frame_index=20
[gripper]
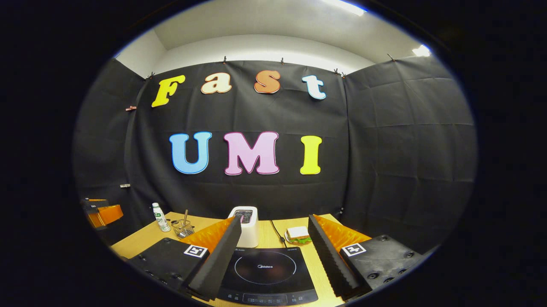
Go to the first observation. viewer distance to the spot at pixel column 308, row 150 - 998 mm
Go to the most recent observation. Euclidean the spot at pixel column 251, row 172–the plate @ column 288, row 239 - 549 mm
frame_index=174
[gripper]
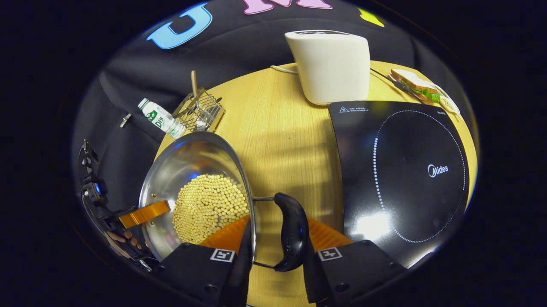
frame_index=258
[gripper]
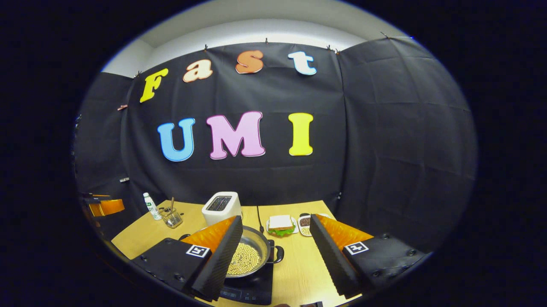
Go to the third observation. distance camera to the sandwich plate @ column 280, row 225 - 526 mm
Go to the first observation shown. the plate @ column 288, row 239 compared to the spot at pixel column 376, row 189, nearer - the plate @ column 288, row 239
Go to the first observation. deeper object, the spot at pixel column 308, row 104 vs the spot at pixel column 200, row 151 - the spot at pixel column 308, row 104
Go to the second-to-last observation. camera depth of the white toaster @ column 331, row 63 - 143 mm
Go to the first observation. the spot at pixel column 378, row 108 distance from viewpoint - 777 mm
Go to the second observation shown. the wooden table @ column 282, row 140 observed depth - 233 mm
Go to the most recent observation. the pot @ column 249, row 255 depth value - 337 mm
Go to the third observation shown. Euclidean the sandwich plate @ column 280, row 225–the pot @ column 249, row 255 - 220 mm
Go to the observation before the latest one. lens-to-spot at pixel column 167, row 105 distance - 554 mm
